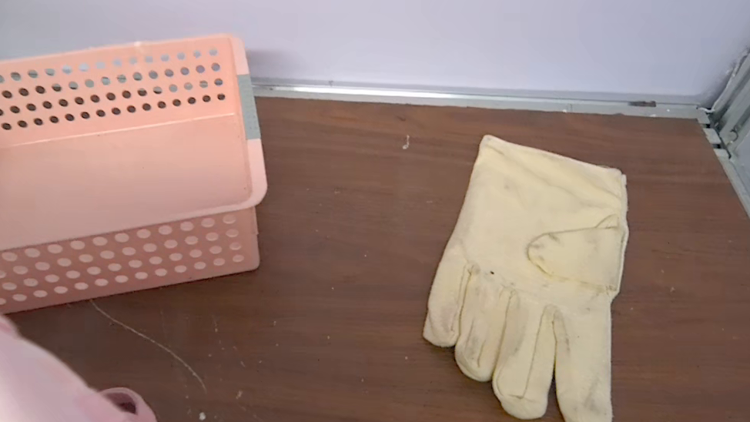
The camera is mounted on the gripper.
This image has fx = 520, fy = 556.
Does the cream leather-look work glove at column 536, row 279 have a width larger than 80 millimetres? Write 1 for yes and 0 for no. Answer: 1
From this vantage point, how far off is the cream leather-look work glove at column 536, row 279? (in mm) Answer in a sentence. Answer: The camera is 423 millimetres from the cream leather-look work glove at column 536, row 279.
